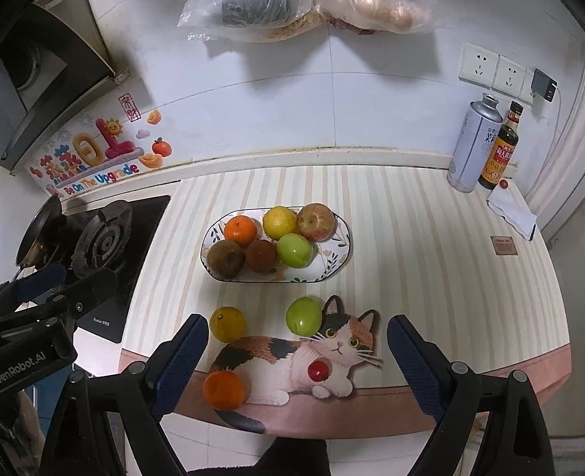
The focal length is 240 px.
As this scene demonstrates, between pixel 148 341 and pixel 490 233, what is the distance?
74.3 cm

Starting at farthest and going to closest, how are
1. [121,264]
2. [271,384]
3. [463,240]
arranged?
[121,264] > [463,240] > [271,384]

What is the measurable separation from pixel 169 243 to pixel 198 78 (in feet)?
1.202

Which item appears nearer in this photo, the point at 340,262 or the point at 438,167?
the point at 340,262

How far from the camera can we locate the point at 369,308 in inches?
14.33

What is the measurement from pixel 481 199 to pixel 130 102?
875 mm

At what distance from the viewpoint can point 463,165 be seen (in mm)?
421

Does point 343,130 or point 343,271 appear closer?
point 343,271

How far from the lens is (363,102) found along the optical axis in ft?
1.397

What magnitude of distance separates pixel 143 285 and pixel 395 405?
0.530m

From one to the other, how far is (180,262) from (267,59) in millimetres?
440

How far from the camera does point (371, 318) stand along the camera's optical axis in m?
0.355

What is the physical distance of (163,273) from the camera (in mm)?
458

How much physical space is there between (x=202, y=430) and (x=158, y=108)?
131.6 centimetres

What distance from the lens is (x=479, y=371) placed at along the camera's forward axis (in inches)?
10.37

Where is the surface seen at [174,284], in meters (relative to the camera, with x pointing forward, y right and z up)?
(0.440, -0.238, -0.091)

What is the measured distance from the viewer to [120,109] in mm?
425

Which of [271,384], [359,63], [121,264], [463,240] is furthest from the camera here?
[121,264]

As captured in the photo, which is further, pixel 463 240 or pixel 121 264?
pixel 121 264

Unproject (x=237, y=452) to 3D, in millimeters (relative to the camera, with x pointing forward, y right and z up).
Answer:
(778, -268, -997)

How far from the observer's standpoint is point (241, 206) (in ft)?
1.726

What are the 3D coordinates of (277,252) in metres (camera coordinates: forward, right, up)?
(0.397, -0.025, -0.024)

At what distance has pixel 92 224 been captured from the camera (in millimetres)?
540
